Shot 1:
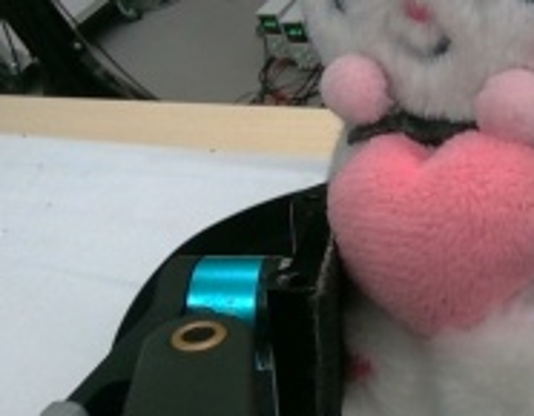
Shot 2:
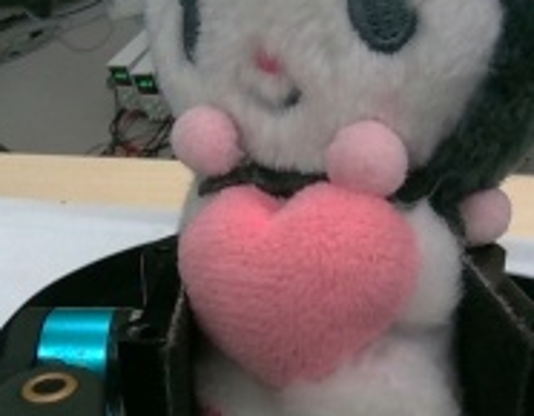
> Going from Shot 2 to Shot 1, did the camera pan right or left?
left
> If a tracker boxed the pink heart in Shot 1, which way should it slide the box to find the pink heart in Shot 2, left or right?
left
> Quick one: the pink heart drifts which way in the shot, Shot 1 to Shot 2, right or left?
left
